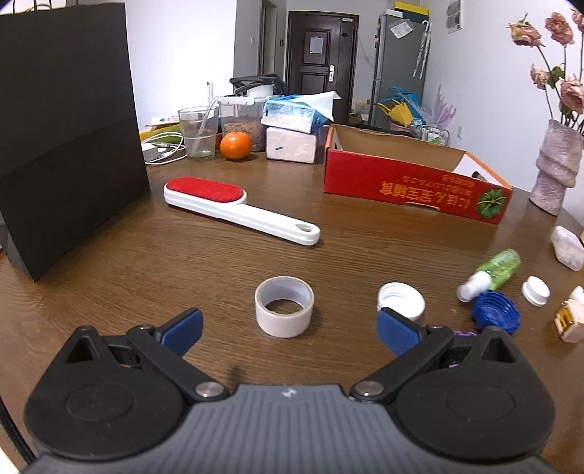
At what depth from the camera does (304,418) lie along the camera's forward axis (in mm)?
50

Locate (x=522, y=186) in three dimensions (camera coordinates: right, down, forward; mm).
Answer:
(1077, -263, 904)

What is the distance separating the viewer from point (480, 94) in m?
1.26

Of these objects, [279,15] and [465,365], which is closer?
[465,365]

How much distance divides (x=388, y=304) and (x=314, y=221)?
16.6cm

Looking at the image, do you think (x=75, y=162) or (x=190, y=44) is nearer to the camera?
(x=75, y=162)

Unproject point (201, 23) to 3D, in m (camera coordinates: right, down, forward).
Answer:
(-0.928, -2.283, 2.028)

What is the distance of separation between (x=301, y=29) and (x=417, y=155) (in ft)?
15.19

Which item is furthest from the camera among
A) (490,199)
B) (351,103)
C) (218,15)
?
(351,103)

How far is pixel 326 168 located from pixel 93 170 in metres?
0.34

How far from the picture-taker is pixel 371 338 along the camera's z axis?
8.12 inches

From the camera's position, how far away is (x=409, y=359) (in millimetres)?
72

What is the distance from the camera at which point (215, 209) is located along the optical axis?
0.33 metres

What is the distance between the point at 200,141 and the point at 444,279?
50.5 centimetres

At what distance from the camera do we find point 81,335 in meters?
0.07

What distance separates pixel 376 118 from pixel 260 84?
8.950ft

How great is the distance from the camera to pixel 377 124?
9.322 feet

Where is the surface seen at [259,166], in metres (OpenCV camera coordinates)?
(-0.060, -0.149, 0.512)

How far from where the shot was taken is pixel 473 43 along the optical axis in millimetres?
1198

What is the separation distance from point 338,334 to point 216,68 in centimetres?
294.5

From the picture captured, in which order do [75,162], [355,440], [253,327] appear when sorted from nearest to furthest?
[355,440] < [253,327] < [75,162]

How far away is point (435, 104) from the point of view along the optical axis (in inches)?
83.30

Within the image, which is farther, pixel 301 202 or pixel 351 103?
pixel 351 103
